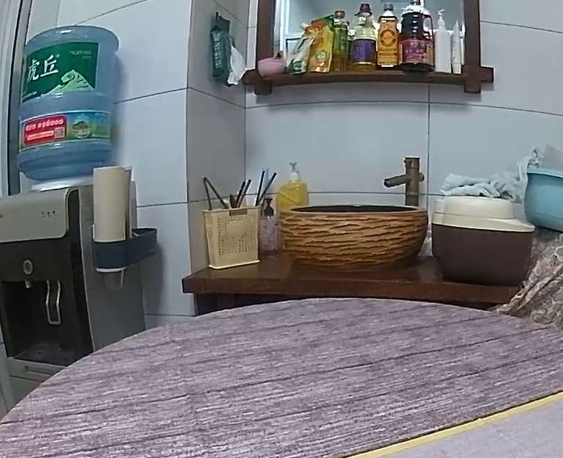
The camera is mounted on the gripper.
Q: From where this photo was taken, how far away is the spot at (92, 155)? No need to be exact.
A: Roughly 105 cm
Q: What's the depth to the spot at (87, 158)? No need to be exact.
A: Roughly 104 cm
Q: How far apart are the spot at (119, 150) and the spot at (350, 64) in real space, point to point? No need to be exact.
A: Roughly 70 cm
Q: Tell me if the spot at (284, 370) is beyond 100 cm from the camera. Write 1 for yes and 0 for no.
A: 0
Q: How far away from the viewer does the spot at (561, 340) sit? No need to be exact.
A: Roughly 53 cm
